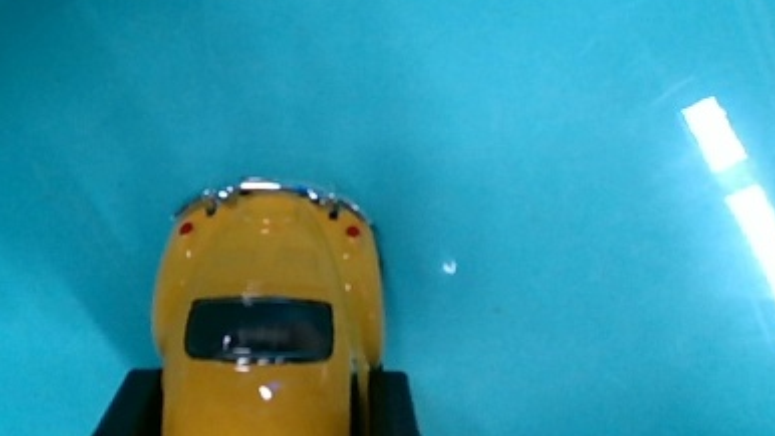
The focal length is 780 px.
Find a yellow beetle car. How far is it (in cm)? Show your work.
Position in the image: (270, 290)
Edges: (165, 395), (368, 395)
Size in the image = 368 - 165 = 203 px
True size ~ 3.8 cm
Distance = focal length * true size / size in the image = 780 * 3.8 / 203 = 14.6 cm
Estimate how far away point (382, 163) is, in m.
0.158
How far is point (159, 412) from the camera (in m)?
0.153
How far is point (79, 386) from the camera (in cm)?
18.1
